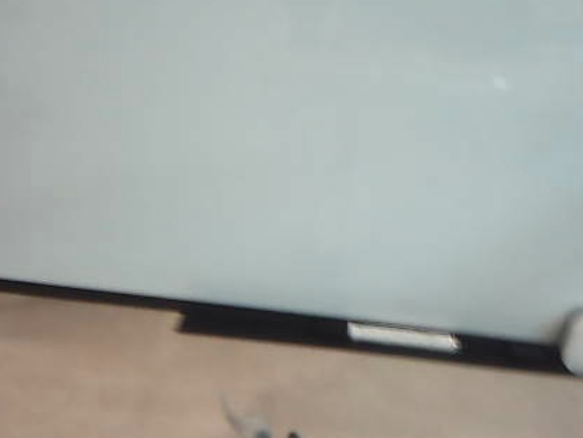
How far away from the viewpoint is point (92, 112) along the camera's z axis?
53.5 cm

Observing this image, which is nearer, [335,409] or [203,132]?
[203,132]

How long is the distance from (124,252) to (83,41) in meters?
0.19

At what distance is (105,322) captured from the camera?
1.62 m

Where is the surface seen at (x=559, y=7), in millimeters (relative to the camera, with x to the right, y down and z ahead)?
(203, -160, 469)

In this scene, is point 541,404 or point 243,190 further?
point 541,404

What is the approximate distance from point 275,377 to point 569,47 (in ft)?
3.83

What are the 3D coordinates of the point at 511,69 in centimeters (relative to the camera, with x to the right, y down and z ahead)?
(17.5, -11.8, 49.5)

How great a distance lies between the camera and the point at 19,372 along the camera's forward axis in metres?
1.46

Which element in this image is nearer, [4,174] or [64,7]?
[64,7]

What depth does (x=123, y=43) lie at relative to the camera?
50.5 centimetres

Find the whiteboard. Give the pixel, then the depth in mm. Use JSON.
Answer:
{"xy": [226, 71], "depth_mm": 511}

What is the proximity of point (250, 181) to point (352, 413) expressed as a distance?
39.58 inches

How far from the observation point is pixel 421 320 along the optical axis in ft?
2.05

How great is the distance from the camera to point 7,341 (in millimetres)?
1537

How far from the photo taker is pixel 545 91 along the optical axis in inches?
19.77

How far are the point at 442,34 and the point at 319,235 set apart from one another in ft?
0.68

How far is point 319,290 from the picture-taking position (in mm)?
614
